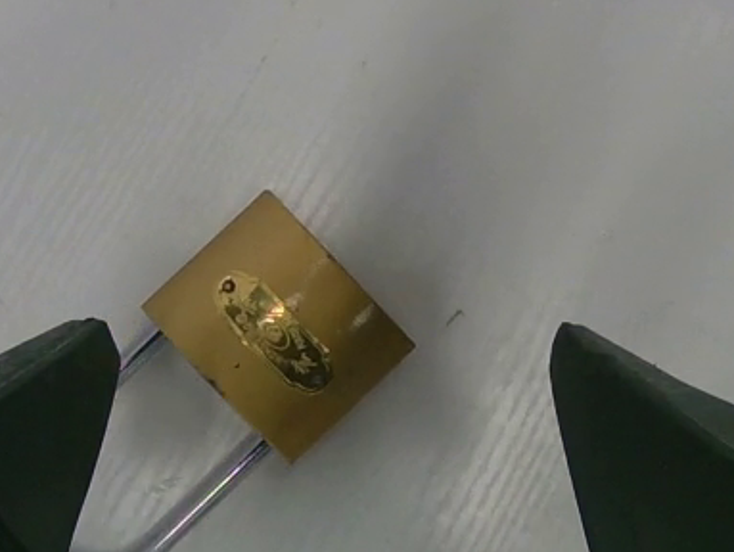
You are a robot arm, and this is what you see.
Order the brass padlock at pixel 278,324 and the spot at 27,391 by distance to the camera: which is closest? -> The spot at 27,391 is closer to the camera.
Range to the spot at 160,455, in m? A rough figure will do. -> The camera is 0.20 meters from the spot at 160,455.
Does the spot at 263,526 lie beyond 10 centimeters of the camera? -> Yes.
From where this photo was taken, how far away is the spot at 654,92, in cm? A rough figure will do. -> It's roughly 21 centimeters from the lens.
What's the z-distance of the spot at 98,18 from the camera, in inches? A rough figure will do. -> Roughly 8 inches.
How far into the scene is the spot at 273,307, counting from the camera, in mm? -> 187 millimeters or so.
